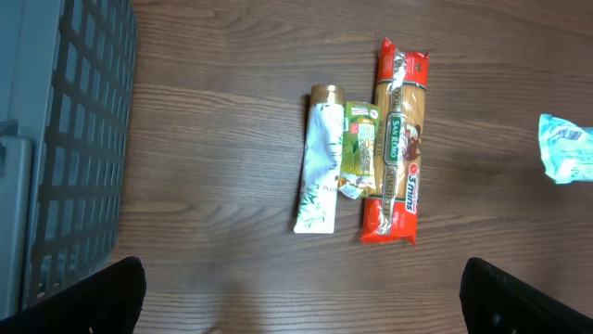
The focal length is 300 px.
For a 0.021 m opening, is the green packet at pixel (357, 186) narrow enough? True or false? false
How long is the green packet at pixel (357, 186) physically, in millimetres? around 138 mm
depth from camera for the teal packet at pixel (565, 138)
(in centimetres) around 33.2 cm
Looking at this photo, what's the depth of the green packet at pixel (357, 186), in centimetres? around 42.8 cm
